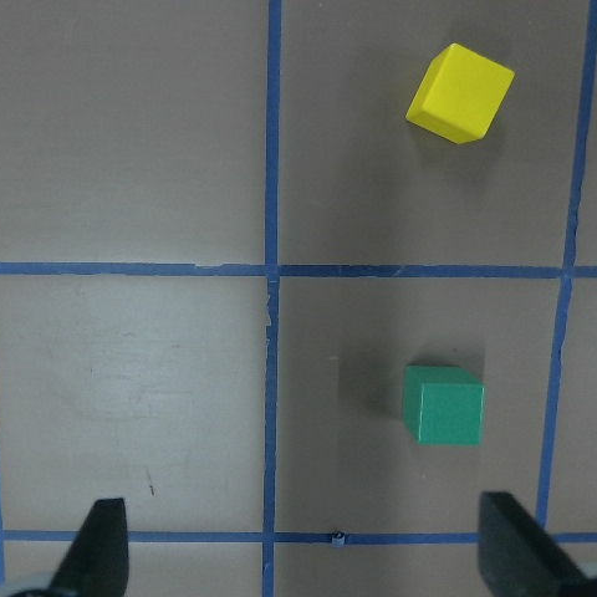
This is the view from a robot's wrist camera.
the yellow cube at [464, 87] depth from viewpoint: 39.7cm
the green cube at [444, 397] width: 6.1cm
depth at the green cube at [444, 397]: 43.7cm
